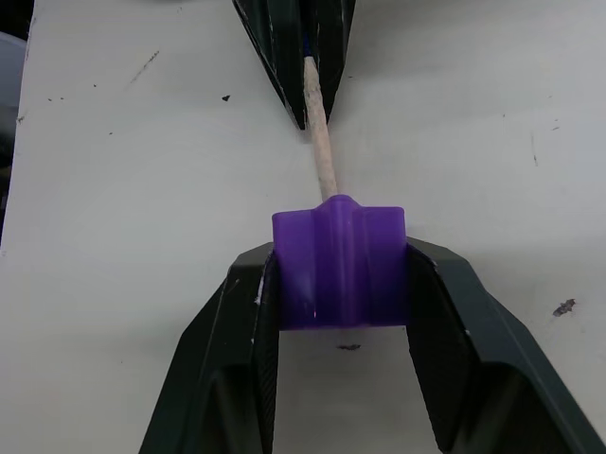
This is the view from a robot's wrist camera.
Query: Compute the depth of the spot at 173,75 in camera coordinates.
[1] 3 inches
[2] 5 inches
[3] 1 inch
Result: 2
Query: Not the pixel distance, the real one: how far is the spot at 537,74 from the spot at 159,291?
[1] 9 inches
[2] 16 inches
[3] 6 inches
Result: 3
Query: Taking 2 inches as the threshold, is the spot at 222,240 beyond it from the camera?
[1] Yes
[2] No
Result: 1
